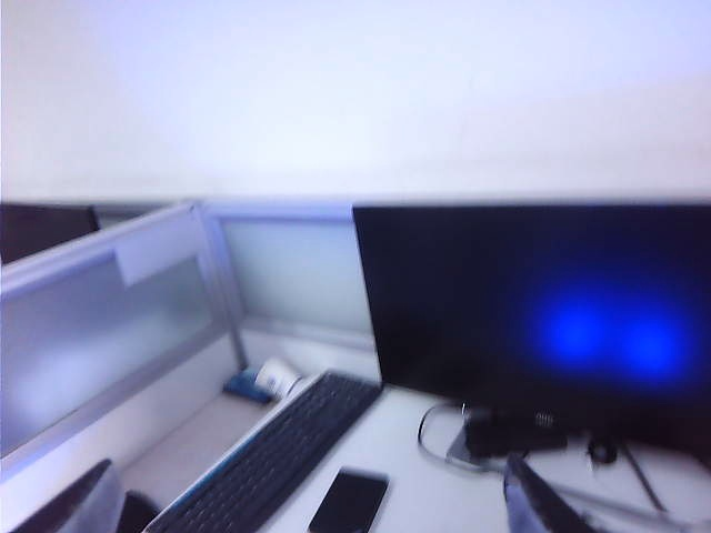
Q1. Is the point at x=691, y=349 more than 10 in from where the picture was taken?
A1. Yes.

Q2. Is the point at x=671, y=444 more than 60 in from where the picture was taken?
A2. No.

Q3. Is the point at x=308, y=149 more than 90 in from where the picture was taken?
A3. No.

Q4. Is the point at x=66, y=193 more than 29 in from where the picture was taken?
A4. Yes.

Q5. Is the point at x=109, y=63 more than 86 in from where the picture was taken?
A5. No.

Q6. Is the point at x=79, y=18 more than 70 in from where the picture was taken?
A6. No.

